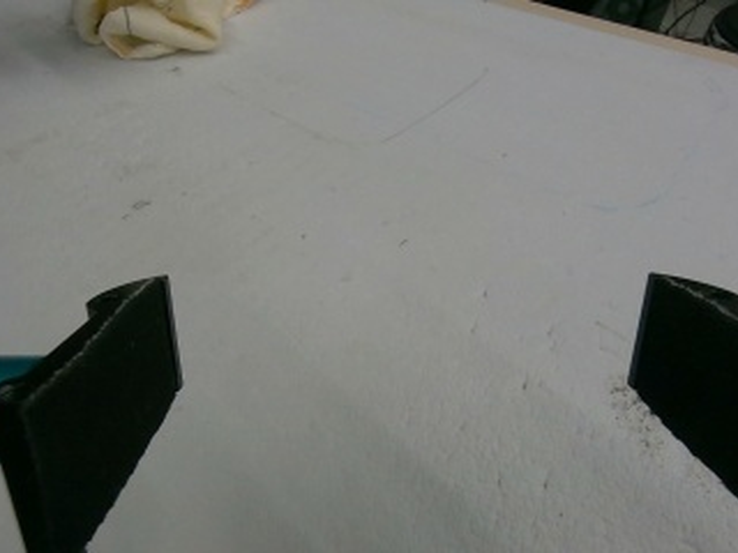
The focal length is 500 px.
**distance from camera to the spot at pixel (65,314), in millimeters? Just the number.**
190

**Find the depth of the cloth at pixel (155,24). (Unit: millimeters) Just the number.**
329

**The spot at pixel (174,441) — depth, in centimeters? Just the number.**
16

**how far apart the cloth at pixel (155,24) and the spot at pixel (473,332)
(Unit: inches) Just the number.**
12

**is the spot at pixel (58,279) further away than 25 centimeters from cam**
no

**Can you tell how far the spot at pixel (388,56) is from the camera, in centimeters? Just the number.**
35

